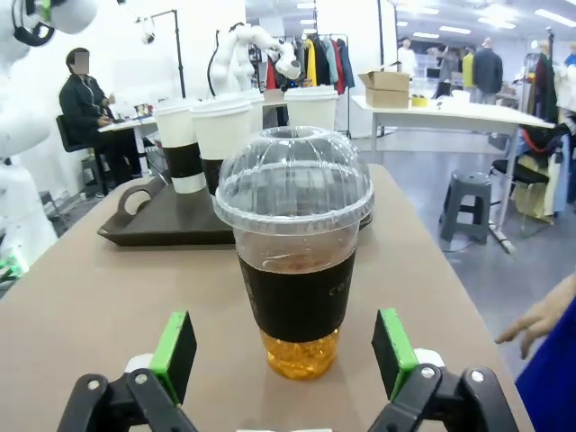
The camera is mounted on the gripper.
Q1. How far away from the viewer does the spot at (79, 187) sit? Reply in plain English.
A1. The spot at (79, 187) lies at roughly 308.4 centimetres from the camera.

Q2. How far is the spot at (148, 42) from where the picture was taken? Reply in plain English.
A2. The camera sees the spot at (148, 42) at a depth of 209.3 centimetres.

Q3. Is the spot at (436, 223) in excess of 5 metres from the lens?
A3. nope

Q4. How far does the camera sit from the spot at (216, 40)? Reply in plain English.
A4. In camera coordinates, the spot at (216, 40) has a depth of 232.4 centimetres.

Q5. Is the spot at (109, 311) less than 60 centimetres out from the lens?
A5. yep

